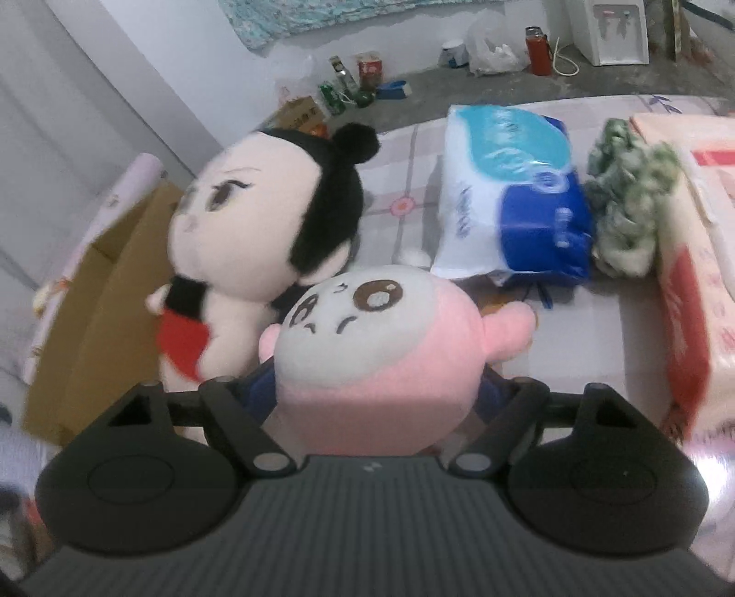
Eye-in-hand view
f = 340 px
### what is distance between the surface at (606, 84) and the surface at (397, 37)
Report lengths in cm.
89.4

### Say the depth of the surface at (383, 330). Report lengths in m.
0.101

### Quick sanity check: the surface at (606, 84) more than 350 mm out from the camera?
yes

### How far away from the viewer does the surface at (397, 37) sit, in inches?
47.8

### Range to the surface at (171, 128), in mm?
1162

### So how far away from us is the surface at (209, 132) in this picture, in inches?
46.2

